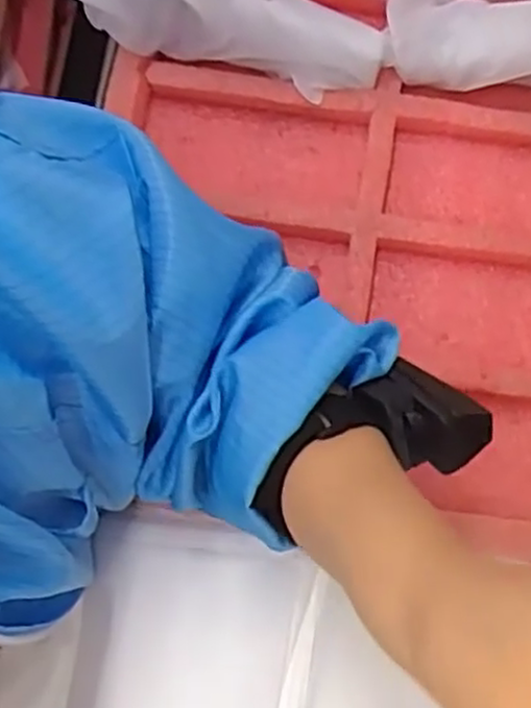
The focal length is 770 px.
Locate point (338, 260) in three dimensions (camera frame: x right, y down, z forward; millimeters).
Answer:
(44, -56, 461)

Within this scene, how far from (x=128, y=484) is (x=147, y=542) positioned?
0.238 feet

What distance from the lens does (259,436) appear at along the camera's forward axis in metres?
0.311

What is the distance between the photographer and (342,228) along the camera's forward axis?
452 mm

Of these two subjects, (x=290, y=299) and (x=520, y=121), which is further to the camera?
(x=520, y=121)

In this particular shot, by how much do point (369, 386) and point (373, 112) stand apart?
8.49 inches

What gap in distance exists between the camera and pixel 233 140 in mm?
497

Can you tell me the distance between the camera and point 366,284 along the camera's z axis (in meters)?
0.457

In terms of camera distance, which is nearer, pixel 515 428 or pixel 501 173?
pixel 515 428

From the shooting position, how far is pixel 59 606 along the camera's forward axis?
0.338 m

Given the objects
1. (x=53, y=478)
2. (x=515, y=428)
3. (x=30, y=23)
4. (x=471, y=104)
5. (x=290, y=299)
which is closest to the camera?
(x=53, y=478)

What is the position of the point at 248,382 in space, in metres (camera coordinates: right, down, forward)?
(-0.006, 0.012, 0.316)

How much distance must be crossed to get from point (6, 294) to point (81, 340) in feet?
0.096

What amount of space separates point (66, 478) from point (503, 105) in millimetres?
349

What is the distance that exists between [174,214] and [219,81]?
7.46 inches

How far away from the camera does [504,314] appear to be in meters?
0.448

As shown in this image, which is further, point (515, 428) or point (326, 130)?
point (326, 130)

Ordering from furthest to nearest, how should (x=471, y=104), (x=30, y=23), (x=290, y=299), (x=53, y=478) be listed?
(x=30, y=23) > (x=471, y=104) > (x=290, y=299) > (x=53, y=478)

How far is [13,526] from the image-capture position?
0.282 meters

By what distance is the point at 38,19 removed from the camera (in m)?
0.826

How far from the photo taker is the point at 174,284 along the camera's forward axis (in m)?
0.322

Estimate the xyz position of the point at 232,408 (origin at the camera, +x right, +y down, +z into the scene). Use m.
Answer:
(-0.013, 0.023, 0.318)

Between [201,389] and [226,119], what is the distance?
0.760 ft
